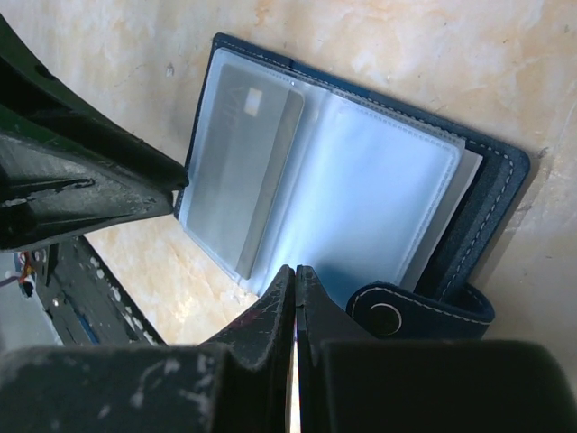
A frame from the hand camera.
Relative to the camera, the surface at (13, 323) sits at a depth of 53.4 cm.
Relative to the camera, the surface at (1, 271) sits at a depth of 58.1 cm.
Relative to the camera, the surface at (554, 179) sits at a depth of 10.1 cm.
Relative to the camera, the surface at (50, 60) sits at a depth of 39.0 cm.
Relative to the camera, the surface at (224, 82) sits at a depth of 18.3 cm.
